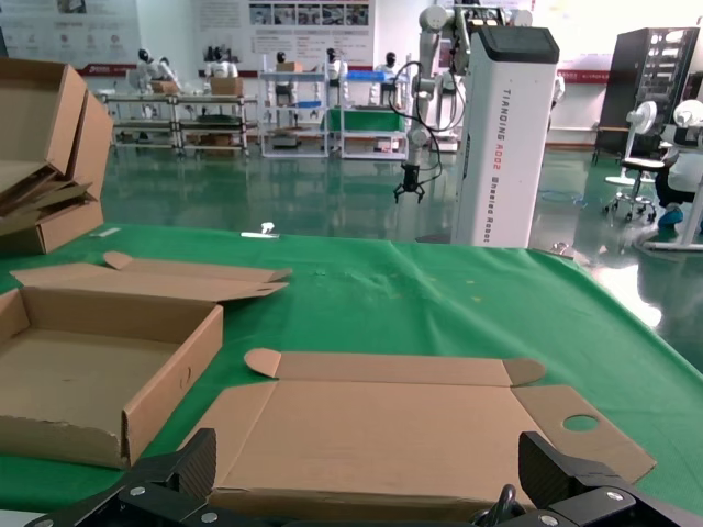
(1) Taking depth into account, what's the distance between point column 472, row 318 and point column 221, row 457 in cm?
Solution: 35.5 centimetres
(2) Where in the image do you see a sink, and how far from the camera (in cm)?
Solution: no sink in this image
